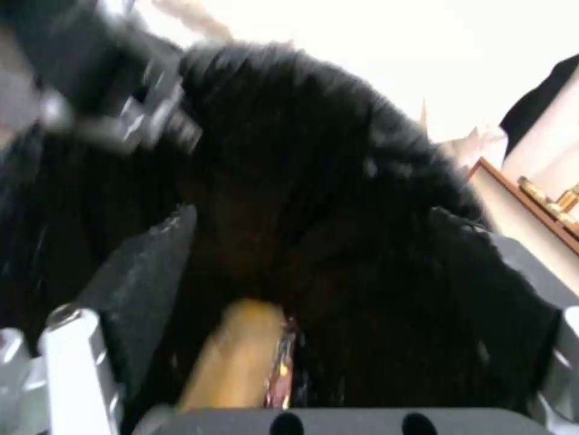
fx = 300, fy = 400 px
Query: What's the distance from my viewpoint to the surface at (566,178)? (in m)
Result: roughly 0.994m
Query: Find the real distance, not the image one, between the surface at (531,38) and the surface at (237,60). (in m)
Result: roughly 1.150m
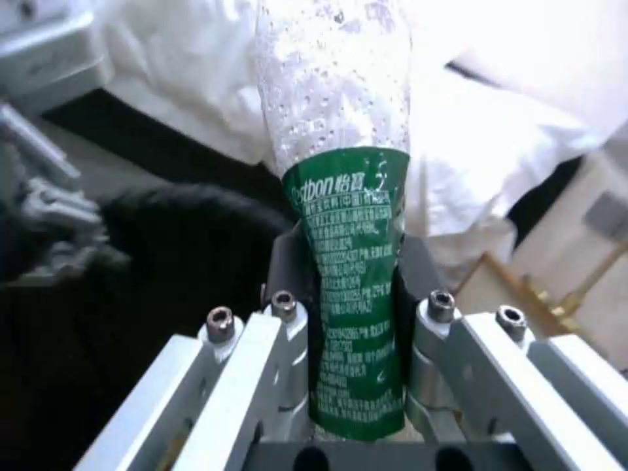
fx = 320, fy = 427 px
Query: What's the distance from my viewpoint to the surface at (516,118)? (in m)
Result: roughly 1.041m
Query: Find the real distance, not the image one, between the surface at (516,118) and the surface at (591,202). (in m)
Result: roughly 0.329m
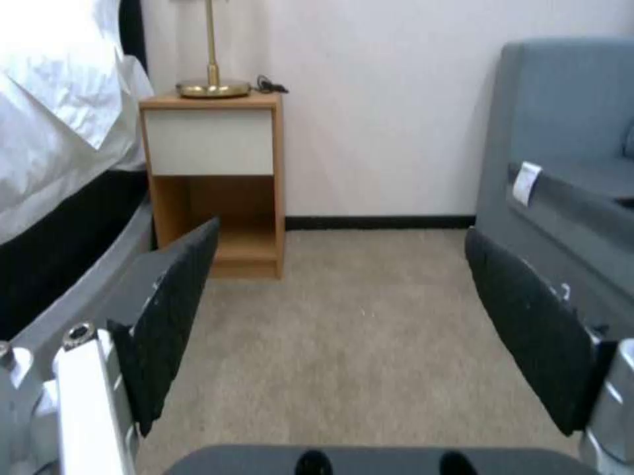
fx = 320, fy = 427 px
Query: What's the distance from my viewpoint to the surface at (314,118)? (in m)
Result: roughly 1.257m
Query: Find the real distance, not the image one, between the surface at (314,118) and the surface at (415,144). (in m)
Result: roughly 0.414m
